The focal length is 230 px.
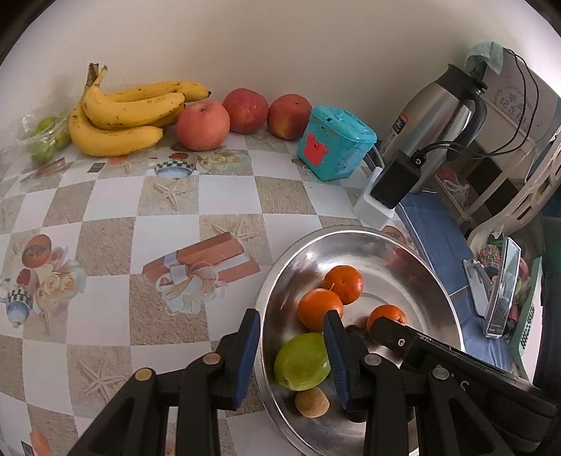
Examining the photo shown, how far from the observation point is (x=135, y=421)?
1.48 inches

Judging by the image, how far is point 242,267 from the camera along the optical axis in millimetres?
202

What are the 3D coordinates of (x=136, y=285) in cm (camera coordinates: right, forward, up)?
(-12.1, 16.2, -4.5)

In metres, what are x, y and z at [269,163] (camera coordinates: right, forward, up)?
(-0.016, 0.307, 0.088)

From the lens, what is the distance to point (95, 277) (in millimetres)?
152

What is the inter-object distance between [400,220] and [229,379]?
33.6 centimetres

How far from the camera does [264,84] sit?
1.189 ft

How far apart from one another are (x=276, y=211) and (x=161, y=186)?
0.133 metres

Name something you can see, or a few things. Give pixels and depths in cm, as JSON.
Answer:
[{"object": "bananas", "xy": [123, 116], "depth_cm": 21.8}, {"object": "bowl", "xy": [265, 290], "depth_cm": 16.1}]

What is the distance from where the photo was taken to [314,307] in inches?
6.58

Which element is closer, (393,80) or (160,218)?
(160,218)

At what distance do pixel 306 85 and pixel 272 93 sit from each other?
66 millimetres

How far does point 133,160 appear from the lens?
0.246 metres

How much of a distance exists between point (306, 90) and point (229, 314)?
407mm

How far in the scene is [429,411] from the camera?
0.148ft

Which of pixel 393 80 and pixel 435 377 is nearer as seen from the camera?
pixel 435 377

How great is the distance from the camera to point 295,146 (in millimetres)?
360

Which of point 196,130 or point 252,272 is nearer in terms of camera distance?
point 252,272
